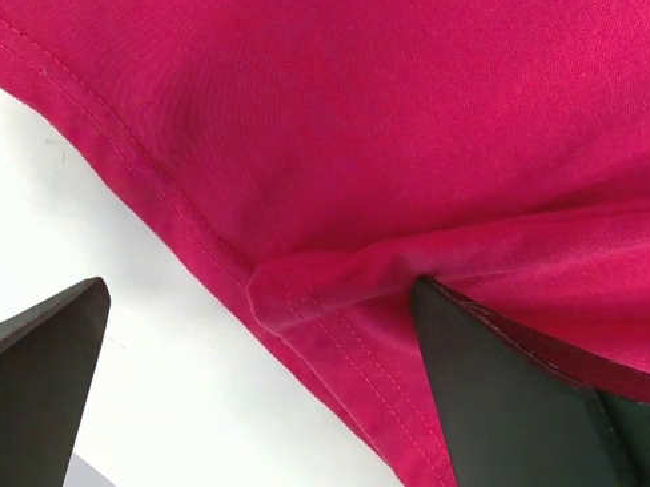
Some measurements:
- the hem seen at 315,281 lateral side: right
